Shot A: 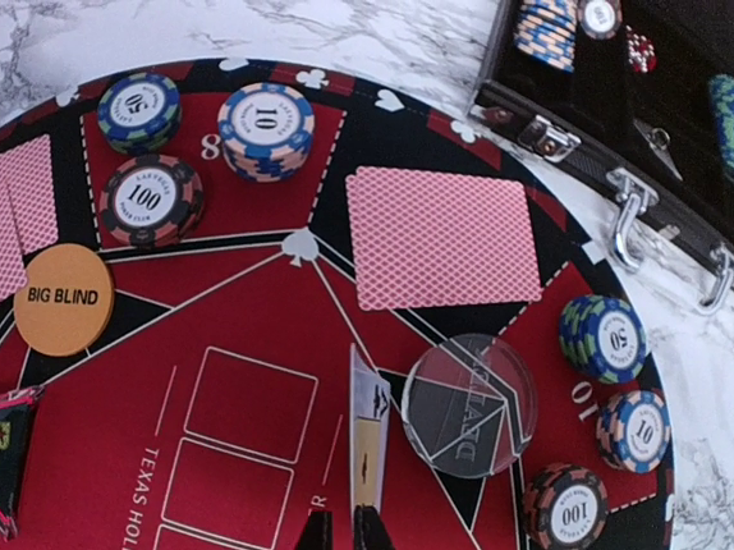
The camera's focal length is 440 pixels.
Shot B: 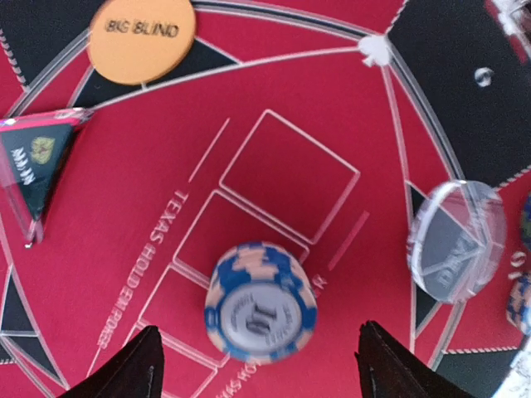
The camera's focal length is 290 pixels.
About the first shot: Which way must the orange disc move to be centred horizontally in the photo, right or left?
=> right
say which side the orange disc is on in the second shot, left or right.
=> left
